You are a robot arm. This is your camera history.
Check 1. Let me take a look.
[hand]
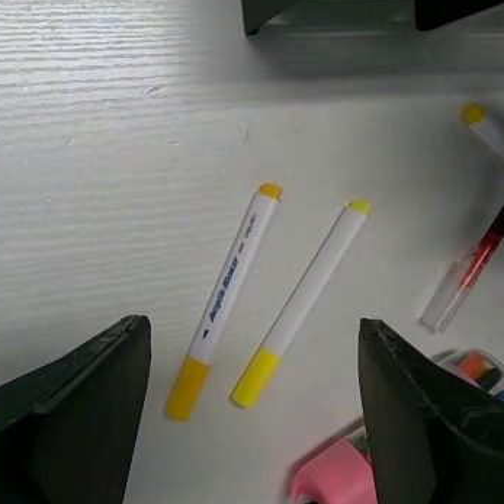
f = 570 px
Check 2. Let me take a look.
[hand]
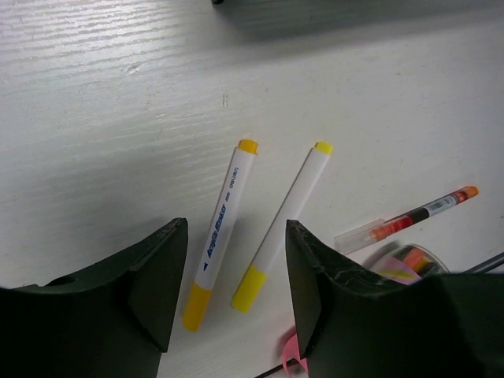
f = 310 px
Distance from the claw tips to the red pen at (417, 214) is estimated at 169mm.
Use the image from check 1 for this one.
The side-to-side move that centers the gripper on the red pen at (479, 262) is 128mm to the right.
